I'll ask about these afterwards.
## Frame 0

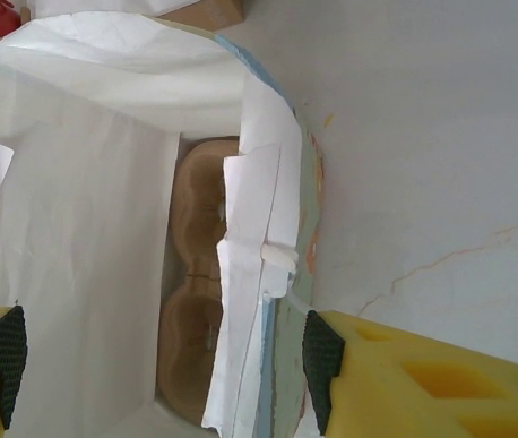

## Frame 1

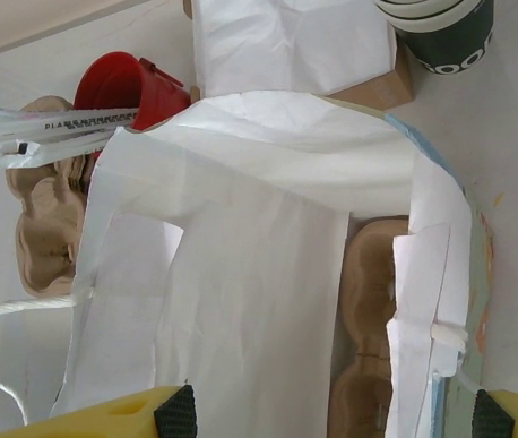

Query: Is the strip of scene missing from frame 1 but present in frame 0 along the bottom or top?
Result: Bottom
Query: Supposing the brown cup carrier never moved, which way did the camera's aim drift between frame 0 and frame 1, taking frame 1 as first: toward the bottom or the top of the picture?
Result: The bottom
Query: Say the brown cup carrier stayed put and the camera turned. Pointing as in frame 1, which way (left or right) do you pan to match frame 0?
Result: Right
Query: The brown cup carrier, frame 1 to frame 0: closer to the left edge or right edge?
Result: Left edge
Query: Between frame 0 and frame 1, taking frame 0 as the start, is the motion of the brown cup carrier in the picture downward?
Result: Yes
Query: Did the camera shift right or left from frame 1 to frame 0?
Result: Right
